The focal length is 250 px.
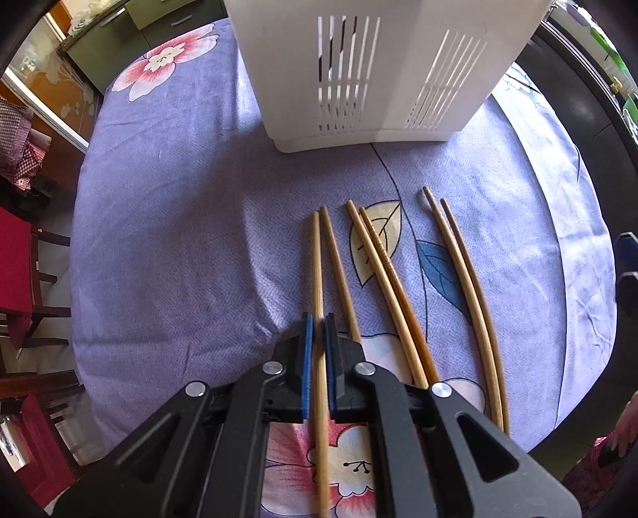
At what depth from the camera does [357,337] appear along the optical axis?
4.93 inches

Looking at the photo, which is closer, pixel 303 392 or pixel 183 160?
pixel 303 392

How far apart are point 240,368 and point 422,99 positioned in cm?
18.2

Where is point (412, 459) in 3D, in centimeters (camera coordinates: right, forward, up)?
(2.3, 4.1, -4.8)

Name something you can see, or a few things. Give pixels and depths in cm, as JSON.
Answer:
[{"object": "white utensil holder", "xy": [371, 80], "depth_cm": 9.0}, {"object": "purple tablecloth", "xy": [168, 223], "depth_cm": 14.3}]

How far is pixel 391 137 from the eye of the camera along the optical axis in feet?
0.466

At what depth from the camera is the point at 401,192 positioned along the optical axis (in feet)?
0.470

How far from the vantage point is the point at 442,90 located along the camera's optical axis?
9.4 centimetres

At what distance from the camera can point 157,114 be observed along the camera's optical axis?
0.163 m

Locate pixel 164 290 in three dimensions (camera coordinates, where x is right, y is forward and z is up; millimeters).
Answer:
(-98, 135, -19)

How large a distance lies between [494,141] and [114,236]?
0.324 m

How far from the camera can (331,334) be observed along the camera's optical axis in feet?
0.326

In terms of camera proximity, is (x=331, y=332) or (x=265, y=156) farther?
(x=265, y=156)

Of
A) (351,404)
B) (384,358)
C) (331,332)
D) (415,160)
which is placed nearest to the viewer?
(351,404)

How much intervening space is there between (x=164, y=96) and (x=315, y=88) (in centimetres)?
18.9

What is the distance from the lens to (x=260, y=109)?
0.345ft

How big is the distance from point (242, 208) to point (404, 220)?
0.098m

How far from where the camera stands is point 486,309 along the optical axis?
12.8cm
